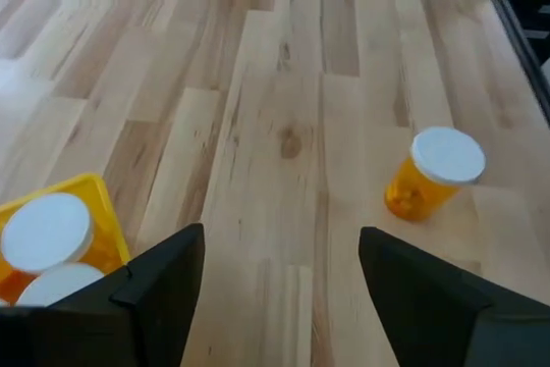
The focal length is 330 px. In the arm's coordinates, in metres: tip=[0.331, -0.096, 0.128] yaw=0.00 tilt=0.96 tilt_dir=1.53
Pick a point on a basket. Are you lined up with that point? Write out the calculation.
Basket: pixel (96, 194)
Where the gripper would land if lowered vertically: (262, 331)
Error right in the picture ~ -0.106 m
Error up in the picture ~ 0.066 m
Picture right, in the arm's axes = (cos(yaw), sin(yaw)) = (cos(0.00), sin(0.00)) = (1.000, 0.000)
Picture up, in the arm's axes = (-sin(yaw), cos(yaw)) = (0.000, 1.000)
Move = error right * picture right + error up * picture up = -0.106 * (1.000, 0.000) + 0.066 * (0.000, 1.000) = (-0.106, 0.066) m
New position = tip + move = (0.331, -0.096) + (-0.106, 0.066) = (0.225, -0.030) m
Length of the move = sqrt((-0.106)**2 + 0.066**2) = 0.125 m
Lined up (within 0.02 m)? 0.125 >= 0.02, so no
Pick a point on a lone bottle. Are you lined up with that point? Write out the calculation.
Lone bottle: pixel (434, 174)
Where the gripper would land if lowered vertically: (262, 331)
Error right in the picture ~ 0.106 m
Error up in the picture ~ 0.079 m
Picture right, in the arm's axes = (cos(yaw), sin(yaw)) = (cos(0.00), sin(0.00)) = (1.000, 0.000)
Picture up, in the arm's axes = (-sin(yaw), cos(yaw)) = (0.000, 1.000)
Move = error right * picture right + error up * picture up = 0.106 * (1.000, 0.000) + 0.079 * (0.000, 1.000) = (0.106, 0.079) m
New position = tip + move = (0.331, -0.096) + (0.106, 0.079) = (0.437, -0.017) m
Length of the move = sqrt(0.106**2 + 0.079**2) = 0.132 m
Lined up (within 0.02 m)? 0.132 >= 0.02, so no
